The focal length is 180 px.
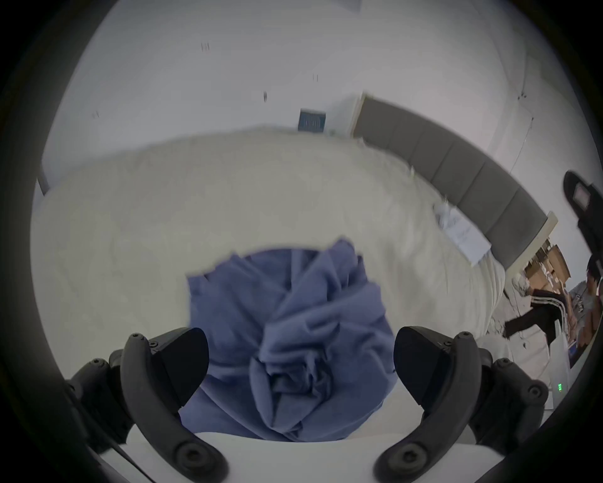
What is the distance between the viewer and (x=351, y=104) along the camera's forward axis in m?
0.956

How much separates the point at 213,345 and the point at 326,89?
128.8 cm

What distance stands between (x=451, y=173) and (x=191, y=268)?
0.972 metres

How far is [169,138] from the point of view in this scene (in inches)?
25.98

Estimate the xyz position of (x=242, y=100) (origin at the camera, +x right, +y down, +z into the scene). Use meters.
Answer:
(-0.315, -0.754, 0.714)

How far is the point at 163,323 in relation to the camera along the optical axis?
21.3 centimetres

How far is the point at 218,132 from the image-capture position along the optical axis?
30.48 inches

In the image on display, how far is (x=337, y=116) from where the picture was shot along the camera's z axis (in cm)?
98.8

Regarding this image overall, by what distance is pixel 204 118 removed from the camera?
0.690m

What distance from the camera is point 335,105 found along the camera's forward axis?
3.045 ft

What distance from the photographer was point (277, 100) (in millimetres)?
786

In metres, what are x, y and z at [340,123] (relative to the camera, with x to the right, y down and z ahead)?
(0.261, -0.817, 1.029)

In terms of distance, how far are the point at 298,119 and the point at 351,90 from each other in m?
0.449

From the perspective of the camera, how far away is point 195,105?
2.033ft

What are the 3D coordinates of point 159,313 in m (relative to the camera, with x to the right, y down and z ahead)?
(-0.242, 0.122, 0.221)

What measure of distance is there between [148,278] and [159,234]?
12.3 centimetres

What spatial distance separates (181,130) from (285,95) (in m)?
0.606
